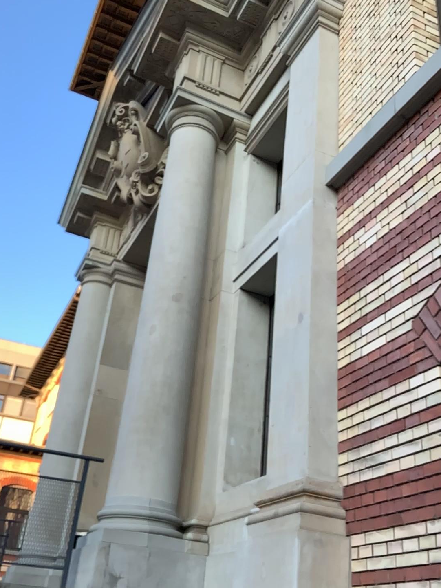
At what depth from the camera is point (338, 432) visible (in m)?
4.24

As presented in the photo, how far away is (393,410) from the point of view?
3794 millimetres

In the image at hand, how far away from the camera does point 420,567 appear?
3.26 metres

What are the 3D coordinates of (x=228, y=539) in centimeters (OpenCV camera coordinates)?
(6, 178, 472)

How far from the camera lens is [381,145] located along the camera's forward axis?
478cm

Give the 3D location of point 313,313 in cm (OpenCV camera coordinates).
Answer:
(69, 14, 478)

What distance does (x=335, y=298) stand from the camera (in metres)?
4.79

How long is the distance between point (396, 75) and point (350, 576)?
350cm

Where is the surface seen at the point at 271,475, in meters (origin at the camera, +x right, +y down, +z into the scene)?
(0.35, 1.25, 4.49)

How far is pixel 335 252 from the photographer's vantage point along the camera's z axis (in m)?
4.97

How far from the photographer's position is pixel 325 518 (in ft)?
12.7

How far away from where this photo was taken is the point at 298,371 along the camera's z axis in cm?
462

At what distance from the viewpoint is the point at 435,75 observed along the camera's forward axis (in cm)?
415
